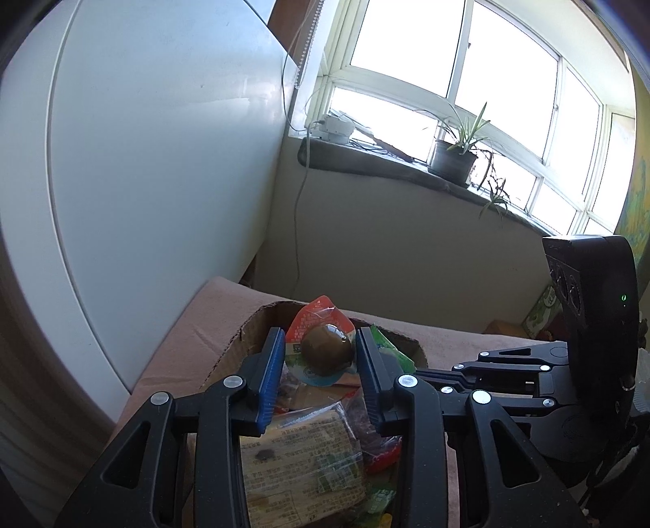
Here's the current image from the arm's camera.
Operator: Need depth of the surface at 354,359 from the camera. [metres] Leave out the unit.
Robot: 0.112
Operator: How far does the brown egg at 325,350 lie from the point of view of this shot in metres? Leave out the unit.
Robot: 0.108
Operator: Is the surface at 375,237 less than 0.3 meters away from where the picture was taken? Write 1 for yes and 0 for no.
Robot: 0
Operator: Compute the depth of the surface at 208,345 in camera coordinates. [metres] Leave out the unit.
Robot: 0.245
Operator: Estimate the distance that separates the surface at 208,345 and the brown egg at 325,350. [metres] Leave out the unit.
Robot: 0.190
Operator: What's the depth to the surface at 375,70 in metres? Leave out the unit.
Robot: 1.033
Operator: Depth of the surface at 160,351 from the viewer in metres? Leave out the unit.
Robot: 0.219
